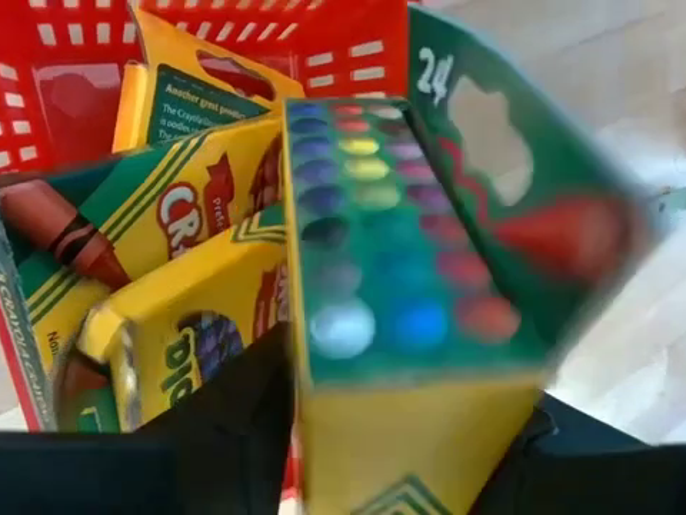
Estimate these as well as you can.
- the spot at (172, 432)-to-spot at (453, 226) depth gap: 21 mm
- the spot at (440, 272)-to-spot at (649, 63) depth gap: 198 mm
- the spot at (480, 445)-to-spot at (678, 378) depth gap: 323 mm
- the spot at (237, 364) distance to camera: 80 mm
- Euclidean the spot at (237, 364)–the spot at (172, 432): 23 mm
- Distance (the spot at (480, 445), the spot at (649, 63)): 285 mm
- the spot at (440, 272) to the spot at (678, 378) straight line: 419 mm
